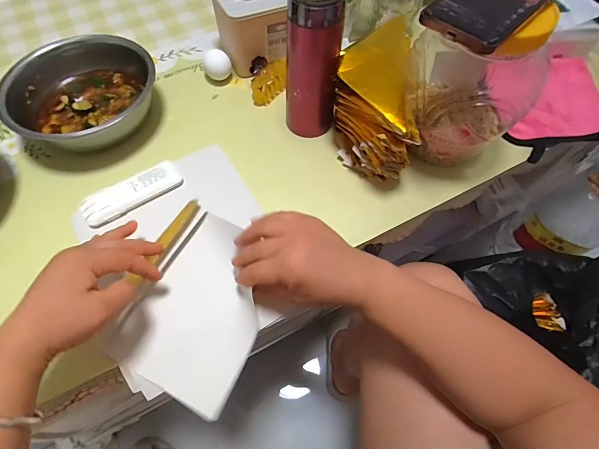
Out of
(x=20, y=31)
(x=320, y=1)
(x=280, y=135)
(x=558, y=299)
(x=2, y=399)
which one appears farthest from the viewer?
(x=558, y=299)

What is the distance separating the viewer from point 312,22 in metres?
0.376

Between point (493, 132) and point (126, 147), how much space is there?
1.652 ft

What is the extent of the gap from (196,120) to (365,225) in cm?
30.1

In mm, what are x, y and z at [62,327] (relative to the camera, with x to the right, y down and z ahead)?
(-179, 78, 260)

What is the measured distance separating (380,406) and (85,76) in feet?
2.070

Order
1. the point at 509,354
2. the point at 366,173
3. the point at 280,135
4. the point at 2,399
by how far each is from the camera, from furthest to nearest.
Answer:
the point at 280,135, the point at 366,173, the point at 509,354, the point at 2,399

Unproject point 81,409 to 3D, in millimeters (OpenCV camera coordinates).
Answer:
(-454, 384, 720)

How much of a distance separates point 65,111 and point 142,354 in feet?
1.238

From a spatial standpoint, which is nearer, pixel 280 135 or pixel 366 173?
pixel 366 173

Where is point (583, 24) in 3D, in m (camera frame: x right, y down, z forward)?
(0.417, -0.295, 0.532)

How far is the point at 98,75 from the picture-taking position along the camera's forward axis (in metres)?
0.541

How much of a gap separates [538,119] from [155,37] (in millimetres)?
631

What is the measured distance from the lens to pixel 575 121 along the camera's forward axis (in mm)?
515

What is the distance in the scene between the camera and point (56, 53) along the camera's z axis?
1.580ft

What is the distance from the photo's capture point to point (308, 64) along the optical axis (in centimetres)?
41.7

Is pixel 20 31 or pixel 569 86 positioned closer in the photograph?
pixel 569 86

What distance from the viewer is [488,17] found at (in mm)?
318

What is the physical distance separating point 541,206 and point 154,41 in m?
0.918

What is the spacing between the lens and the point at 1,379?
236mm

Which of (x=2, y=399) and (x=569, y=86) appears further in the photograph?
(x=569, y=86)

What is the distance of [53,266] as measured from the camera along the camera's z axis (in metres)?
0.283

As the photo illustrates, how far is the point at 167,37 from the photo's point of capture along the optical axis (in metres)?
0.616
